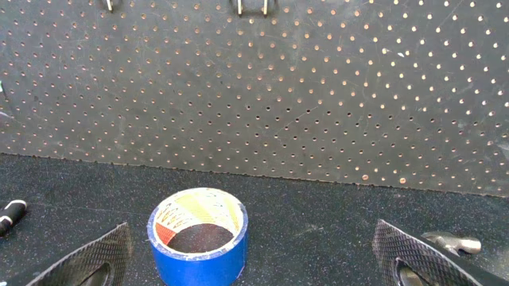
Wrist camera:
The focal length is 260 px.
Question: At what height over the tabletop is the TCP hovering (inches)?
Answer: 6.2

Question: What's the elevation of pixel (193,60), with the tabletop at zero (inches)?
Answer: 6.2

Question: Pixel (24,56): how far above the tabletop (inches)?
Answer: 6.0

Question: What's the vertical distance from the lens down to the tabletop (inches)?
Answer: 9.2

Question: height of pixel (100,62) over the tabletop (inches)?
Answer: 5.9

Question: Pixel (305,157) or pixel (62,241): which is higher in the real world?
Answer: pixel (305,157)

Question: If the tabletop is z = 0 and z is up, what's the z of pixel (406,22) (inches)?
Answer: 8.2

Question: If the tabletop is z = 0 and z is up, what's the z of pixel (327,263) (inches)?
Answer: 0.0

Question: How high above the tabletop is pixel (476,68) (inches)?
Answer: 6.6

